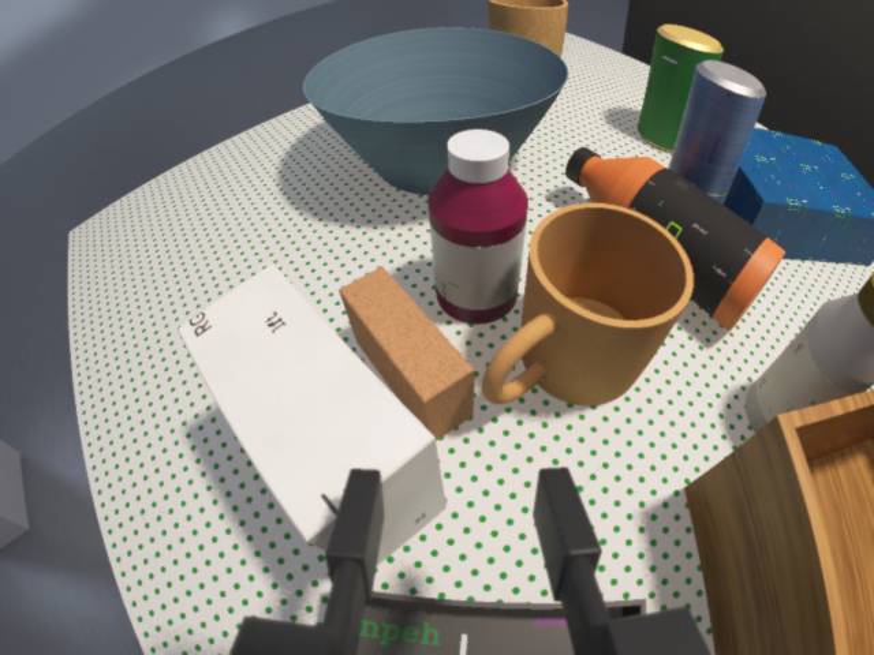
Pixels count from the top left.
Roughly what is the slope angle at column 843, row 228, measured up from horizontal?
~90 degrees.

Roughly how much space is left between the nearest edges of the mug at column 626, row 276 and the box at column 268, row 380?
~1.7 inches.

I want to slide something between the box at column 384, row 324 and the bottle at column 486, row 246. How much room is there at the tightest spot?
~1.2 inches.

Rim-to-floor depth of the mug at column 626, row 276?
~2.9 inches.

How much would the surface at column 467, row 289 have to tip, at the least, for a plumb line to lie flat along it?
~0 degrees.

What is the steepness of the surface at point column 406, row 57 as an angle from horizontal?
~65 degrees.

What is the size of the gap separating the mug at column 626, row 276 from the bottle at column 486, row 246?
~0.4 inches.

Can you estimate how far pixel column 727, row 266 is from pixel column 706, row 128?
~4.0 inches.

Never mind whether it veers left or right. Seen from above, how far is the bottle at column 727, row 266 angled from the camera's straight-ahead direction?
~32 degrees.

